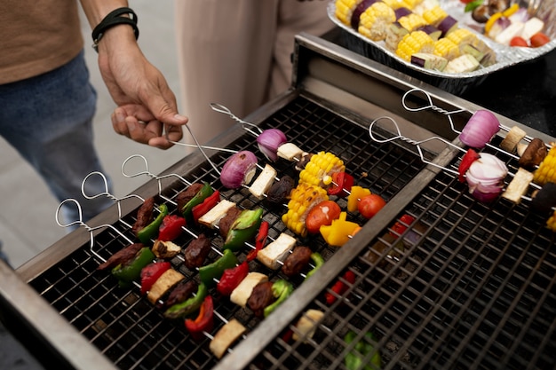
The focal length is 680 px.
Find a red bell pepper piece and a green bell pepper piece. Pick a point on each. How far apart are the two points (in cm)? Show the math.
Red bell pepper piece: at (202, 319), depth: about 60.2 cm
Green bell pepper piece: at (187, 304), depth: about 61.2 cm
Offset across the image: about 1.8 cm
Depth offset = 61.2 - 60.2 = 1.0 cm
Distance = sqrt(offset across the image^2 + depth offset^2) = sqrt(1.8^2 + 1.0^2) = 2.1 cm
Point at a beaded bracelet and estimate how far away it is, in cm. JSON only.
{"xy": [113, 22], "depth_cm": 82.2}
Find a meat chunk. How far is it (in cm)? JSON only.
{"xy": [122, 256], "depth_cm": 64.6}
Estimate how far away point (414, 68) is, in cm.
79.1
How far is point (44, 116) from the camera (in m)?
0.916
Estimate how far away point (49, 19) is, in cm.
85.3
